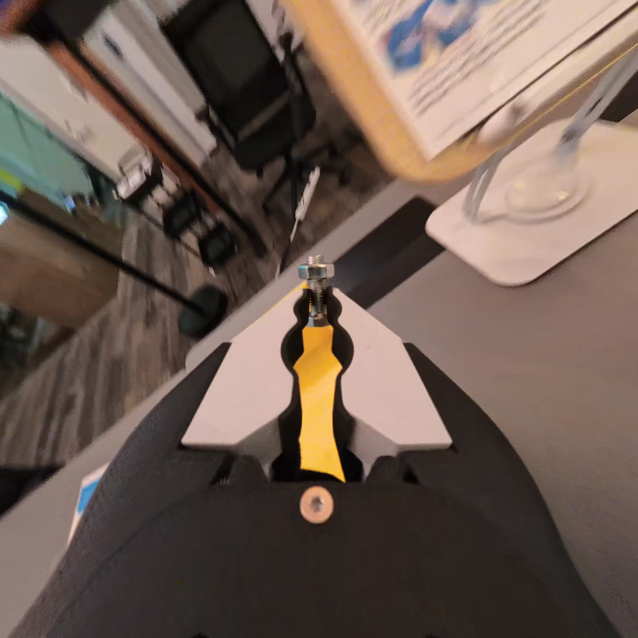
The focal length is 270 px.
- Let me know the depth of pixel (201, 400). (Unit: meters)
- Approximately 0.074 meters.
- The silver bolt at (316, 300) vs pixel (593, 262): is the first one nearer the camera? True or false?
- True
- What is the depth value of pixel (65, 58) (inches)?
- Close to 60.3 inches.
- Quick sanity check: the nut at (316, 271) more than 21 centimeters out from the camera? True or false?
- False
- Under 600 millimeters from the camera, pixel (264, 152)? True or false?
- False
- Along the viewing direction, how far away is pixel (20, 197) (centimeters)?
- Roughly 248.2 centimeters.
